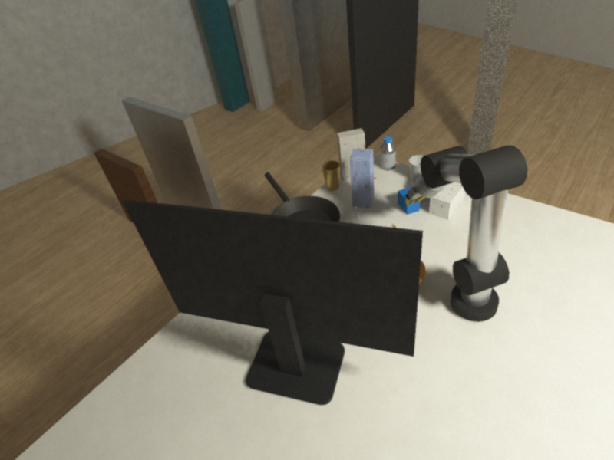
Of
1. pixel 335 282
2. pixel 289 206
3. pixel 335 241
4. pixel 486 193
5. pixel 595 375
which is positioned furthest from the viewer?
pixel 289 206

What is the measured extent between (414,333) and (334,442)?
0.311 m

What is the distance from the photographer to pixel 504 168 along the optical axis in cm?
86.1

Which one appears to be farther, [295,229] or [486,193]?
[486,193]

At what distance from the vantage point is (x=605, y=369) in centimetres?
98.3

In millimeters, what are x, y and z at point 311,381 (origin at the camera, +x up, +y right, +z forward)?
(-362, 10, 1038)

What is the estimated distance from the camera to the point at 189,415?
102.2cm

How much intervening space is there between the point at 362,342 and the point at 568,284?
2.098 ft

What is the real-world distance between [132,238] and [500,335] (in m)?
2.192

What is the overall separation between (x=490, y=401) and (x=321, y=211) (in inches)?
31.24

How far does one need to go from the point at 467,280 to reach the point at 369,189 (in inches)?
20.19

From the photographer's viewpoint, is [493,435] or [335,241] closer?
[335,241]

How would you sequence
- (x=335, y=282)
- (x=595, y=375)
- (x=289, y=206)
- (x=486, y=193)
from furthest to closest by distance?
(x=289, y=206) > (x=595, y=375) > (x=486, y=193) > (x=335, y=282)

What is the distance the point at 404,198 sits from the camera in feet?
4.699

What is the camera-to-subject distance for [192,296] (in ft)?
3.281

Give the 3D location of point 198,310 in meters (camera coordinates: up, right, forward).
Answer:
(-0.191, -0.258, 1.034)

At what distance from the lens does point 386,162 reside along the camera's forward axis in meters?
1.631

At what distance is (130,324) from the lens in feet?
7.003

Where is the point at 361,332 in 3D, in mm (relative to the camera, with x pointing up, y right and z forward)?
(-212, 112, 899)

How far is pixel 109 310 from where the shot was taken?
2.223m

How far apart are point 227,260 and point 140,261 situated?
179.4 centimetres

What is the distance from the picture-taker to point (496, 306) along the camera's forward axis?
1.104 metres
